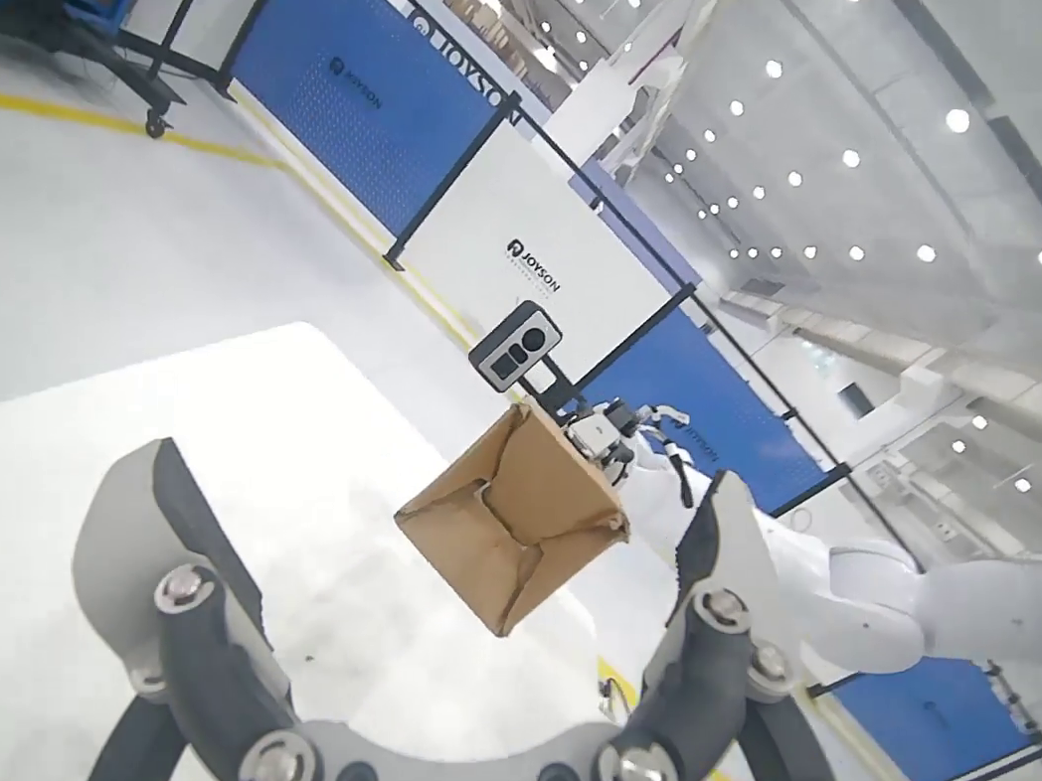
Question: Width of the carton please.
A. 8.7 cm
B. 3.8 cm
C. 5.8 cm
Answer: A

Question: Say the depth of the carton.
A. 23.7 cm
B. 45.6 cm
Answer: A

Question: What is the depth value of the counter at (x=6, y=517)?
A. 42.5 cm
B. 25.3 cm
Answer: B

